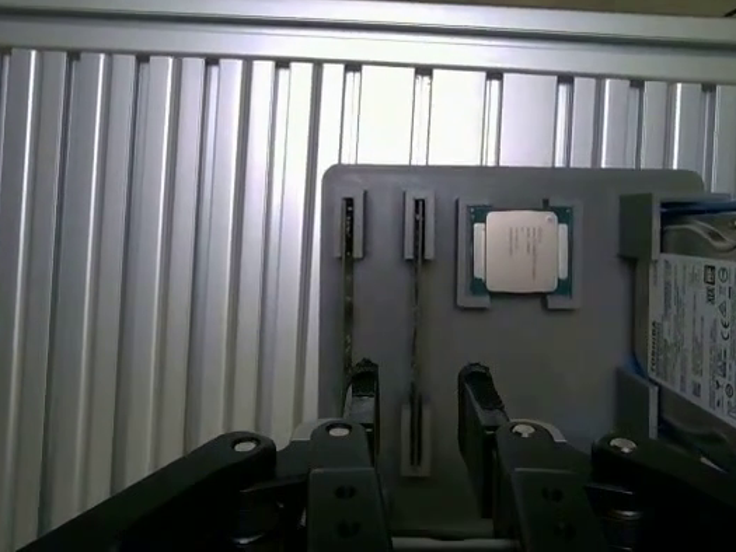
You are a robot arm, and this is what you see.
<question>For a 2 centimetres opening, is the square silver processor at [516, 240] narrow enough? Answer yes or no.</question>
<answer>No.</answer>
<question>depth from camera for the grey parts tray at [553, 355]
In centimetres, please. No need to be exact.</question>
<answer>The grey parts tray at [553, 355] sits about 30 centimetres away.</answer>
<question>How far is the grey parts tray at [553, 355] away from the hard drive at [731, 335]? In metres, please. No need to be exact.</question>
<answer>Somewhere around 0.10 metres.</answer>
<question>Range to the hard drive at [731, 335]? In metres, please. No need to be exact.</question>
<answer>Looks like 0.21 metres.</answer>
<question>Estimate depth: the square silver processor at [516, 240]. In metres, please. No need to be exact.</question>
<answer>Its depth is about 0.28 metres.</answer>
